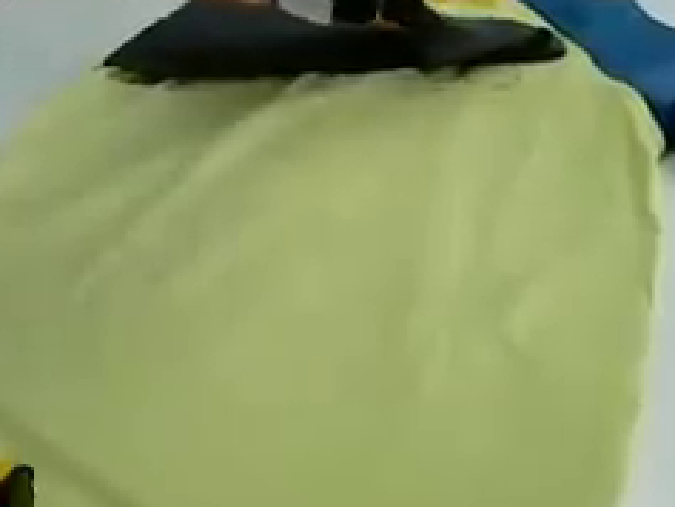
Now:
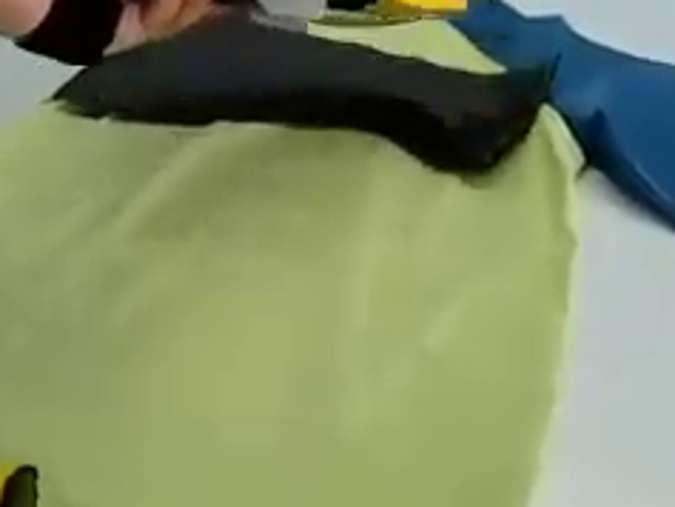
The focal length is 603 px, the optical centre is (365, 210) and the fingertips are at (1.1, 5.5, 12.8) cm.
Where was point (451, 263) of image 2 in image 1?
[529, 244]
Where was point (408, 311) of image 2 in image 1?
[483, 293]
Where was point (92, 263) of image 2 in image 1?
[145, 234]
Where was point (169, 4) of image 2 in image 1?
out of view
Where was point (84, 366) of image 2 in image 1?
[135, 343]
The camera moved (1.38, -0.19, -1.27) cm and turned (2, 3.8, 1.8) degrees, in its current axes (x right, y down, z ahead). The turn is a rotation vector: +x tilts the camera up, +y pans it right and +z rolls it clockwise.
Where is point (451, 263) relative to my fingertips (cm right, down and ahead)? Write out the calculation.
Same point in image 1: (529, 244)
Lens distortion: too large to triangulate
Depth by eye ~ 23.3 cm
Right of the camera = (x - centre x) * depth / focal length = (451 - 365) * 23.3 / 603 = 3.3 cm
Down from the camera = (y - centre y) * depth / focal length = (263 - 210) * 23.3 / 603 = 2.0 cm
Offset = (right, down, depth) - fingertips = (3.3, 2.0, 23.3) - (1.1, 5.5, 12.8) = (2.2, -3.5, 10.5) cm
Between the fingers? no
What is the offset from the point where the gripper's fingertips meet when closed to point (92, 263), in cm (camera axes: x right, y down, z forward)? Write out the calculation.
Same point in image 1: (145, 234)
Lens distortion: too large to triangulate
Depth by eye ~ 25.3 cm
Right of the camera ~ -12.4 cm
Down from the camera ~ 2.4 cm
Offset = (right, down, depth) - fingertips = (-12.4, 2.4, 25.3) - (1.1, 5.5, 12.8) = (-13.5, -3.1, 12.5) cm
Between the fingers? no
